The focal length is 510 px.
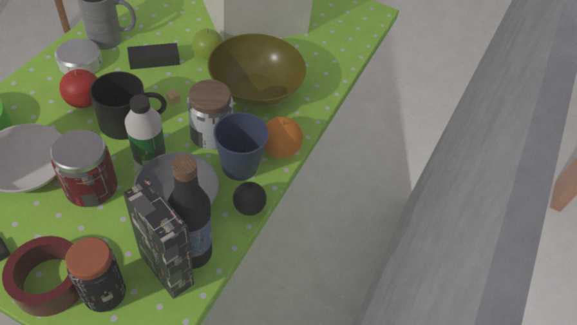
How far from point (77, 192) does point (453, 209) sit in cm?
58.1

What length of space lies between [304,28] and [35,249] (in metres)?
0.72

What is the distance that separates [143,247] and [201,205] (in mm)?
132

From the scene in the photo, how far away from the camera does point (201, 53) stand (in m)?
1.04

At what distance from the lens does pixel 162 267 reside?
2.290 ft

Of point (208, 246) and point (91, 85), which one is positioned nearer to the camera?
point (208, 246)

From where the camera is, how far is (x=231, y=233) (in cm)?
83.5

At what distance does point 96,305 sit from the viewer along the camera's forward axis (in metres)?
0.71

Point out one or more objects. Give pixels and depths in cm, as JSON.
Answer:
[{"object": "box", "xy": [160, 237], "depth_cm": 62.2}, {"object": "ball", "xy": [249, 198], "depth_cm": 81.7}, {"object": "bowl", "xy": [26, 157], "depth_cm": 87.8}, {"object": "bottle", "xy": [144, 131], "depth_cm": 81.1}]

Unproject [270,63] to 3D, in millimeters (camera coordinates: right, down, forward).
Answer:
(-37, -208, 1068)

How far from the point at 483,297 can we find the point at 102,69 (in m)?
0.96

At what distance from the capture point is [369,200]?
5.722 feet

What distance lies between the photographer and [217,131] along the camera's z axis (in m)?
0.86

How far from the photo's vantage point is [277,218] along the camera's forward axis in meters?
1.66

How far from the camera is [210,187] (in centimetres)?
85.9

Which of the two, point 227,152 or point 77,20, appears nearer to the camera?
point 227,152

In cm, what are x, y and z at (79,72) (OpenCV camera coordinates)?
(-38.2, -16.4, 92.7)

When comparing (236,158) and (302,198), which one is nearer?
(236,158)
